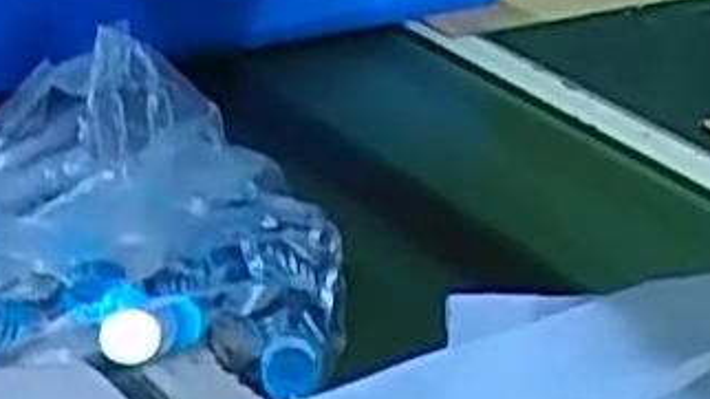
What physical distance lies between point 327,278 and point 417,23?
1.631 feet

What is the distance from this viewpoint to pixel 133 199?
743mm

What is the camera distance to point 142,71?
77.7cm

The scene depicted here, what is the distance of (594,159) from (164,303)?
401 millimetres

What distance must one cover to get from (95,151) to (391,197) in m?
0.23

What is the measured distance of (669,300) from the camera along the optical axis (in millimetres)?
690

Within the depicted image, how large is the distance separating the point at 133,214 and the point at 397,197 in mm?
250

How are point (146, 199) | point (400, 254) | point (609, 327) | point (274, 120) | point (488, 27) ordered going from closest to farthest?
point (609, 327)
point (146, 199)
point (400, 254)
point (274, 120)
point (488, 27)

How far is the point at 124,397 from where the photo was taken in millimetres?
663

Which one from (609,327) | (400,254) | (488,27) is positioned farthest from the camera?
(488,27)

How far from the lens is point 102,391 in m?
0.67

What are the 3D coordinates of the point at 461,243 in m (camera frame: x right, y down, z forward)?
(0.074, 0.030, 0.919)

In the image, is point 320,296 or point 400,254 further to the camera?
point 400,254

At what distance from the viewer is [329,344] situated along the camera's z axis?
0.71 meters

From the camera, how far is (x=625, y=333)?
661mm

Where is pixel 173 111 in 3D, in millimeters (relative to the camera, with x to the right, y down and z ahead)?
(-103, -50, 762)

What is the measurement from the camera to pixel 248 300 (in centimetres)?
70.2

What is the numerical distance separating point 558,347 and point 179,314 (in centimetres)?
19.7

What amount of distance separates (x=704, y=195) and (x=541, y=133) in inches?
5.38

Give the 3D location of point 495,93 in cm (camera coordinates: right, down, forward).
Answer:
(11.4, -8.6, 108.1)

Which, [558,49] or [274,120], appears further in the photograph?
[558,49]

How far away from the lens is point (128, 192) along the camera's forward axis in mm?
745

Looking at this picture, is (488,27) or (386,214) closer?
(386,214)
